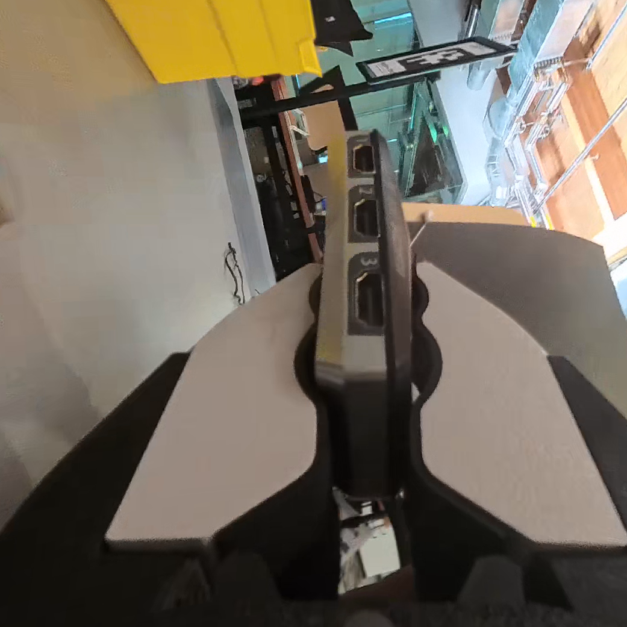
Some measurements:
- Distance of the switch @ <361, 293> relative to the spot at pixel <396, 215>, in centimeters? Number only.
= 2.9
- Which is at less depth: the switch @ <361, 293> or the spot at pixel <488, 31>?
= switch @ <361, 293>
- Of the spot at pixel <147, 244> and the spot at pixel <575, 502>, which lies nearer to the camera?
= spot at pixel <575, 502>
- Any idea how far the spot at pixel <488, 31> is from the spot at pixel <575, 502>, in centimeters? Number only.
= 559.9
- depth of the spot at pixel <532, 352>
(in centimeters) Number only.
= 9.0
